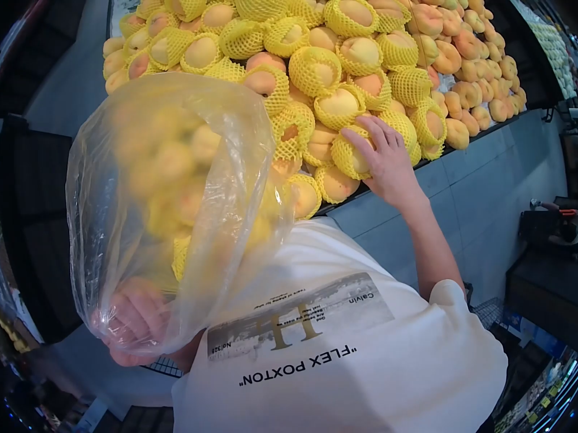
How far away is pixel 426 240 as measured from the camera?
309 mm

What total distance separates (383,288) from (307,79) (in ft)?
1.034

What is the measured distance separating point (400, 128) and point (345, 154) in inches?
4.71

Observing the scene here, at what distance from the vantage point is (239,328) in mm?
213

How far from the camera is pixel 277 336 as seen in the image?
0.189 meters

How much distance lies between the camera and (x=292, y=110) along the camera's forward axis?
32.9 centimetres

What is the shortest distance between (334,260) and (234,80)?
323mm

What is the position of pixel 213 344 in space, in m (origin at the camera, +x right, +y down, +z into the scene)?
(-0.085, 0.143, 0.208)

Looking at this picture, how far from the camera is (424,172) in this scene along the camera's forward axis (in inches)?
54.22

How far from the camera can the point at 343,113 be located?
1.073ft

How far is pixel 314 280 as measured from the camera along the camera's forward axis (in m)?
0.250

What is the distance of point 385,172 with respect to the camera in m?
0.318

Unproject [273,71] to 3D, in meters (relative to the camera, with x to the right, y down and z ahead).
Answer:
(-0.023, -0.214, 0.278)

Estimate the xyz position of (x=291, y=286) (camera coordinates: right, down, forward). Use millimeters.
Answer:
(2, 82, 253)

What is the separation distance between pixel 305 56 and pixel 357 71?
0.339ft

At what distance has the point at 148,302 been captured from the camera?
0.149m

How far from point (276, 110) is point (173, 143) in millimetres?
228
